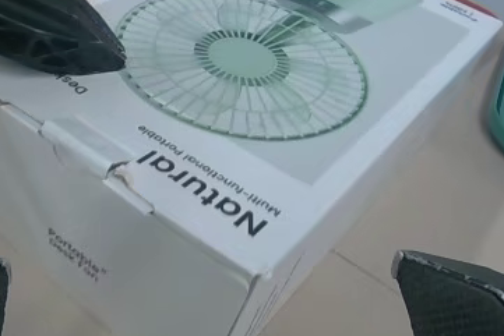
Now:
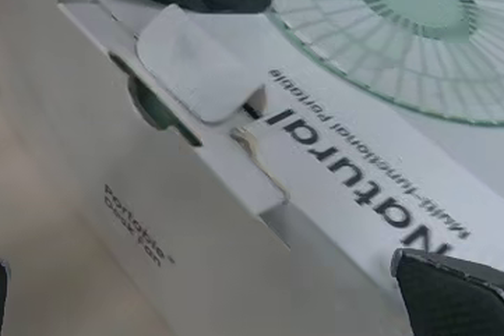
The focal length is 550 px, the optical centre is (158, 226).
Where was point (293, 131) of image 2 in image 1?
[157, 165]
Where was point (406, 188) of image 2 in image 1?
[237, 189]
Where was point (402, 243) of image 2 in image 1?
[235, 225]
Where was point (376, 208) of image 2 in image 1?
[216, 205]
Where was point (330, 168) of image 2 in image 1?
[183, 184]
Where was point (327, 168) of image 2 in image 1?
[181, 185]
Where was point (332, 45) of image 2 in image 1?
[182, 102]
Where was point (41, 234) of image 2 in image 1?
hidden
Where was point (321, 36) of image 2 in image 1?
[174, 98]
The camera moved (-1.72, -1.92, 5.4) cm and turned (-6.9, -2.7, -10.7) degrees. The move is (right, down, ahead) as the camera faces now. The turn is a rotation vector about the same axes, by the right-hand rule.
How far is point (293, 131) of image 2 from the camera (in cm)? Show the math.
Same point in image 1: (157, 165)
Lens distortion: small
Without the rotation = (157, 165) rotated by (6.9, 2.7, 10.7) degrees = (201, 100)
Disparity in x = 201 - 293 = -92 px
Pixels from centre = 201 - 158 = 43 px
Depth = (focal length * move right - pixels from centre * move ahead) / disparity = (550 * (-1.72) - 43 * 5.4) / (-92) = (-946 - 232.2) / (-92) = -1178.2 / (-92) = 12.8 cm
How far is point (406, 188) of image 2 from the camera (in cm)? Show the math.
Same point in image 1: (237, 189)
Lens distortion: small
Without the rotation = (237, 189) rotated by (6.9, 2.7, 10.7) degrees = (277, 140)
Disparity in x = 277 - 406 = -129 px
Pixels from centre = 277 - 158 = 119 px
Depth = (focal length * move right - pixels from centre * move ahead) / disparity = (550 * (-1.72) - 119 * 5.4) / (-129) = (-946 - 642.6) / (-129) = -1588.6 / (-129) = 12.3 cm
